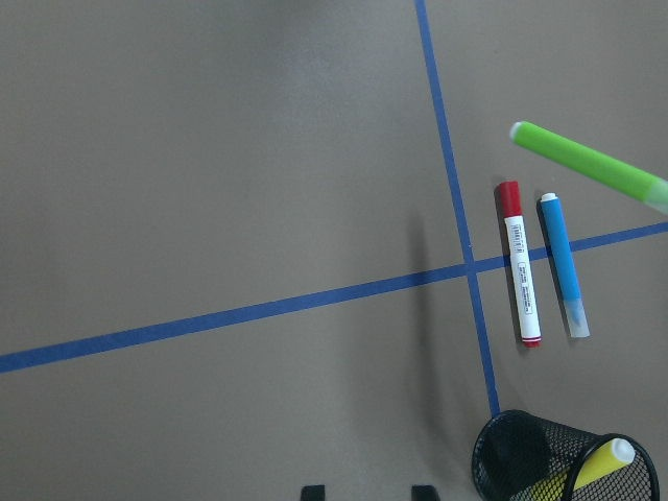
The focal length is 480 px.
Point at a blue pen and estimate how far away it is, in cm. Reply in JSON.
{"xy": [550, 204], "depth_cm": 43.3}
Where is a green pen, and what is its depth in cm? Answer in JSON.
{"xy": [622, 172], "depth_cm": 24.6}
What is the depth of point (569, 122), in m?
0.47
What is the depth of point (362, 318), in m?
0.36
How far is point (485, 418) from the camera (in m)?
0.40
